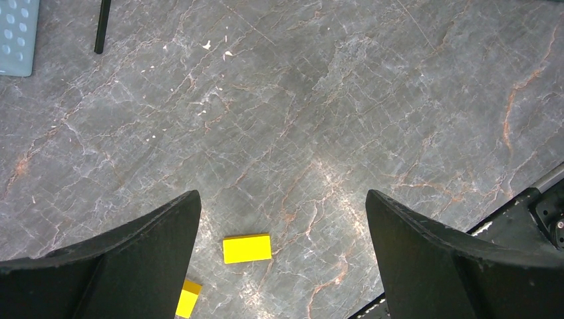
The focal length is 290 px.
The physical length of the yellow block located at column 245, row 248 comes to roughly 4.9 cm.
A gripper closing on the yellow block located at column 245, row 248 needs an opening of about 2.6 cm.
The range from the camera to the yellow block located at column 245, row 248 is 30.7 cm.
